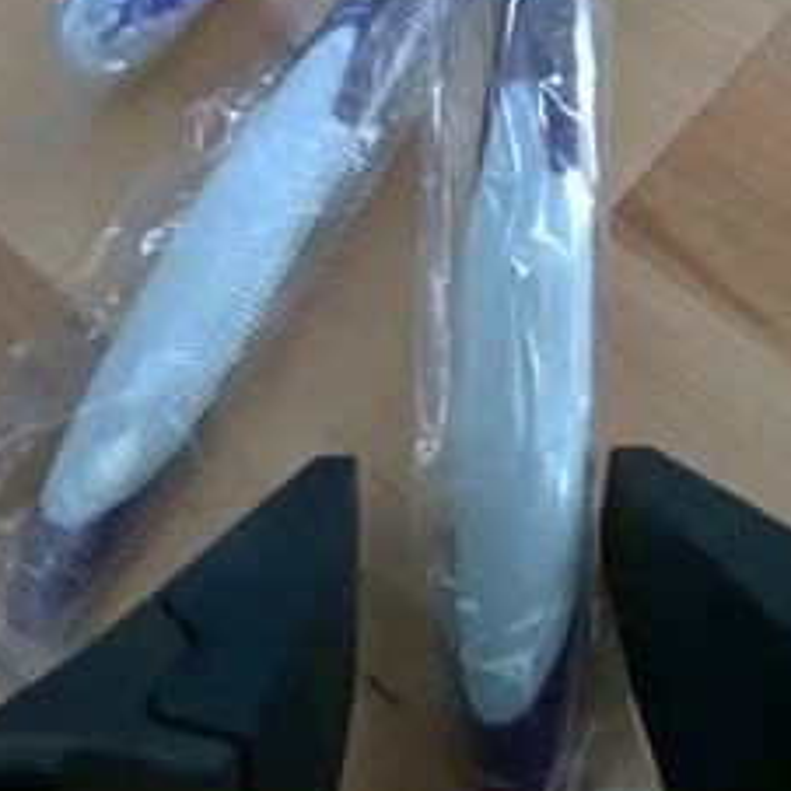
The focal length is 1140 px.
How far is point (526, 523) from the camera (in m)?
0.091
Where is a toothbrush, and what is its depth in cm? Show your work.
Pixel: (313, 141)
Endpoints: (184, 219), (286, 287)
Size in pixels = √((286 - 184)² + (287 - 219)²) = 123 px
Physical size ≈ 1.3 cm
Depth = focal length × physical size / size in pixels = 1140 × 1.3 / 123 = 12.0 cm
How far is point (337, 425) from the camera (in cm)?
11.0
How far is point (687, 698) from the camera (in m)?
0.083
